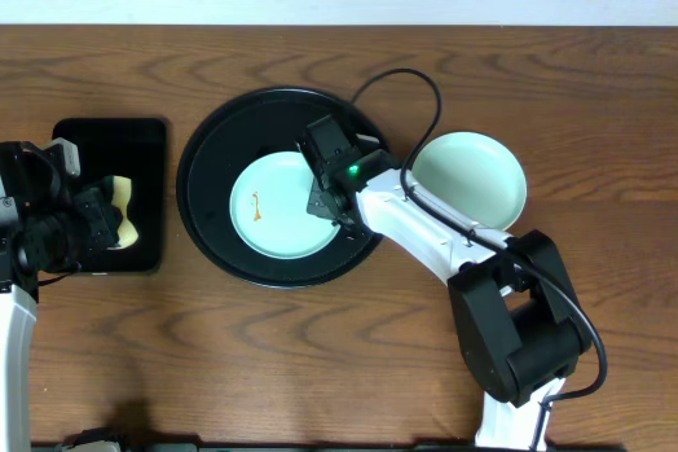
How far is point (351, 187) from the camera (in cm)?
64.2
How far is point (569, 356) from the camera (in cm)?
50.1
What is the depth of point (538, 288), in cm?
52.4
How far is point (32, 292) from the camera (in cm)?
50.0
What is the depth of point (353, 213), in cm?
67.0
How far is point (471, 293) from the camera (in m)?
0.475
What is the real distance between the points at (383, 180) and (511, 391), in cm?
24.9
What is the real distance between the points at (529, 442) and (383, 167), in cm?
32.4
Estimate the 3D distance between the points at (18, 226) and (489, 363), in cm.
41.2
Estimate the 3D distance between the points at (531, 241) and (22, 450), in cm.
43.4
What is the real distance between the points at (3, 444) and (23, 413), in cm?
4.2
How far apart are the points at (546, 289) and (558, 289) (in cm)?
1.1
